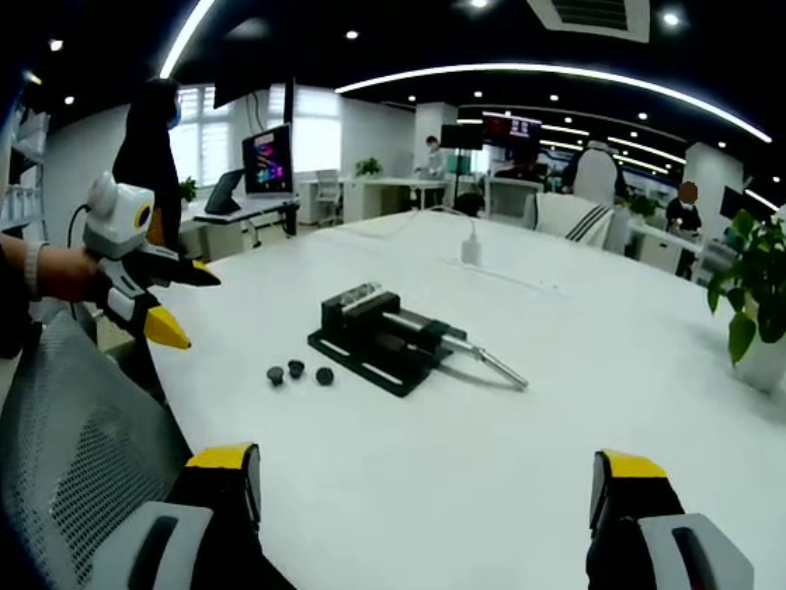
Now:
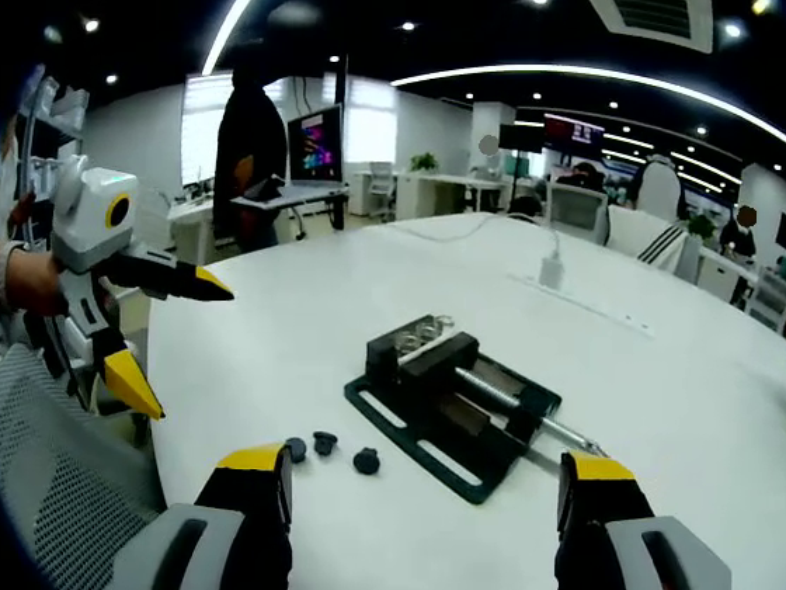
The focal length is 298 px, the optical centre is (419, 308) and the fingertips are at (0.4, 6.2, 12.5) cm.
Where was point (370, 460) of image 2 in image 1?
[327, 374]
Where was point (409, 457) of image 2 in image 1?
[354, 373]
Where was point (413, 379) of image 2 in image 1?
[353, 321]
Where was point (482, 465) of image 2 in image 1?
[404, 373]
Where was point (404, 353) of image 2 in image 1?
[346, 305]
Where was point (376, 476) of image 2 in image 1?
[332, 385]
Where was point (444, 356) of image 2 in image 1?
[374, 305]
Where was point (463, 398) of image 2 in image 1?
[389, 331]
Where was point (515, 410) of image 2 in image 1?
[422, 333]
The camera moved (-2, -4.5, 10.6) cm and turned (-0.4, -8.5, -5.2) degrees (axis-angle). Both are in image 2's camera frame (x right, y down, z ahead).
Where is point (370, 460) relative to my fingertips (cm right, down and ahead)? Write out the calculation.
Same point in image 1: (327, 374)
Lens distortion: too large to triangulate
Depth: about 17.5 cm
Right of the camera: about -3.2 cm
Down from the camera: about 9.9 cm
From the fingertips = (right, down, depth) - fingertips = (-3.2, 9.9, 17.5) - (0.4, 6.2, 12.5) = (-3.6, 3.7, 5.0) cm
Would the fingertips close on that exact spot? no
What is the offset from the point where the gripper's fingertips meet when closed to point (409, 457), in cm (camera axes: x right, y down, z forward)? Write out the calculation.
Same point in image 1: (354, 373)
Lens distortion: too large to triangulate
Depth: about 19.0 cm
Right of the camera: about -0.7 cm
Down from the camera: about 10.4 cm
From the fingertips = (right, down, depth) - fingertips = (-0.7, 10.4, 19.0) - (0.4, 6.2, 12.5) = (-1.1, 4.2, 6.5) cm
Would the fingertips close on that exact spot? no
